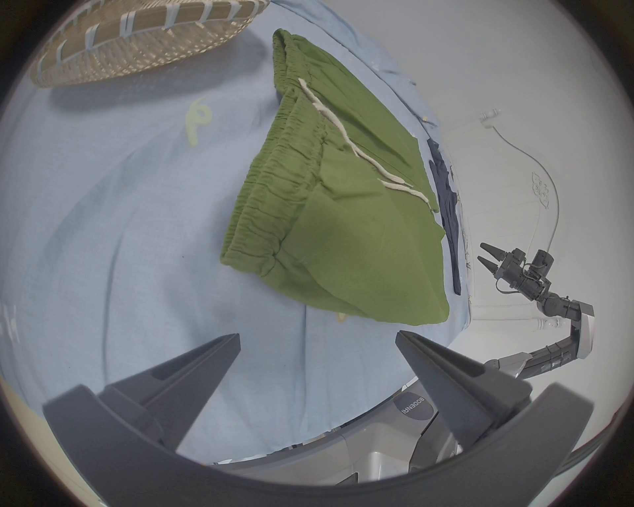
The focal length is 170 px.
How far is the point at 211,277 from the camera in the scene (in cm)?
10.0

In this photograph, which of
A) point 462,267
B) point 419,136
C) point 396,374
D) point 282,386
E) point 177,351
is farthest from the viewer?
point 462,267

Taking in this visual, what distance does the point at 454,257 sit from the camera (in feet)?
1.631

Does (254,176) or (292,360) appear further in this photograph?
(292,360)

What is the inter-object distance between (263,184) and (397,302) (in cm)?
15.3

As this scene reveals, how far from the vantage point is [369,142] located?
0.212 meters

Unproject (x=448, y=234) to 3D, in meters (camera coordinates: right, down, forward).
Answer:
(0.451, -0.063, 0.497)

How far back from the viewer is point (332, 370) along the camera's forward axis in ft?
0.480

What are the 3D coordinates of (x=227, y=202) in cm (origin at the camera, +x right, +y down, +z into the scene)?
(-6.5, -3.7, 11.2)

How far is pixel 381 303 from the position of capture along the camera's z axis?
148 mm

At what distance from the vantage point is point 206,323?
0.092m

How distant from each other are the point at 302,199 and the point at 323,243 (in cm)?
3.2

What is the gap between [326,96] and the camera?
0.167 m

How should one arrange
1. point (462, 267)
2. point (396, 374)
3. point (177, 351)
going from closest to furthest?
point (177, 351), point (396, 374), point (462, 267)

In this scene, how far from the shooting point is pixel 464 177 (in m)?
0.854

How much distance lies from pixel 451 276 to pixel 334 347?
555 mm

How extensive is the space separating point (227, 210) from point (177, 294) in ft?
0.216

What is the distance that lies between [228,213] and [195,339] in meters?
0.087

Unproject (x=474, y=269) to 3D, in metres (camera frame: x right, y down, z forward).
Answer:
(0.876, 0.091, 0.746)

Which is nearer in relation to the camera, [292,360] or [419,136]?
[292,360]

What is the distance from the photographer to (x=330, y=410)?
0.138 m

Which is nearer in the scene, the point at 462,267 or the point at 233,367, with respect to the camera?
the point at 233,367

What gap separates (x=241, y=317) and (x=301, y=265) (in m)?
0.056
